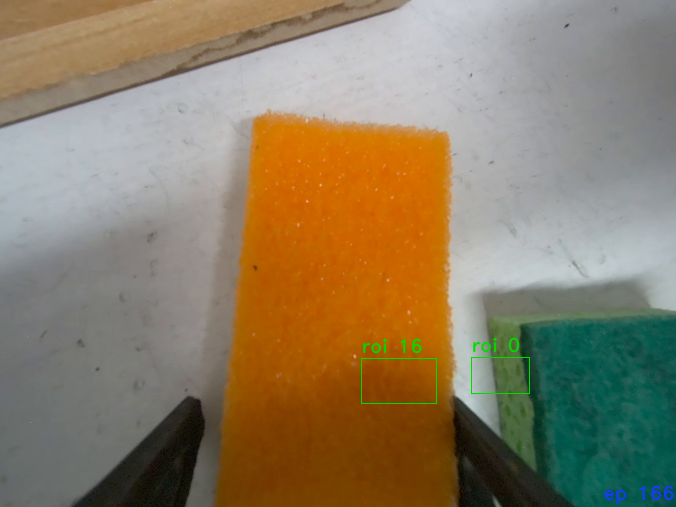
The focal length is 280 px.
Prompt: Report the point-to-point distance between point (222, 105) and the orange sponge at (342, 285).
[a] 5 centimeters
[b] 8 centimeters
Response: b

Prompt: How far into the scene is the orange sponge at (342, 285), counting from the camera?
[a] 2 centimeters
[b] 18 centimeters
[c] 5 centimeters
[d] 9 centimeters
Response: d

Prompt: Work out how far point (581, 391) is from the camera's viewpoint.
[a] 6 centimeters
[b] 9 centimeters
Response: b

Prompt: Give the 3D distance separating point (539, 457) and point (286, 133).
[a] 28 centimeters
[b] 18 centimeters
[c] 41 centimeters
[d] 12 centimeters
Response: d

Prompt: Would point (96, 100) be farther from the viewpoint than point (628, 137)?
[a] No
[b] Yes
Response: a

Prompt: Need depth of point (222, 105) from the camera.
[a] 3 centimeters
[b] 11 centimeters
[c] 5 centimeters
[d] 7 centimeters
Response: b

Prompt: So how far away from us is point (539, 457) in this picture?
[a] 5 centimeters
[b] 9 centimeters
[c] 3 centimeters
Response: b

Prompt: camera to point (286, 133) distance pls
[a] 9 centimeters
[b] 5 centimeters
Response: a

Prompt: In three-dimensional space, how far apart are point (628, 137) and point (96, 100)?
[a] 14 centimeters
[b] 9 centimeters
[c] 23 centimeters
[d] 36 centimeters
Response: c

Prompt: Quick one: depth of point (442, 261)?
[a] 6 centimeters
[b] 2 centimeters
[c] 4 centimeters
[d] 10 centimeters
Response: d

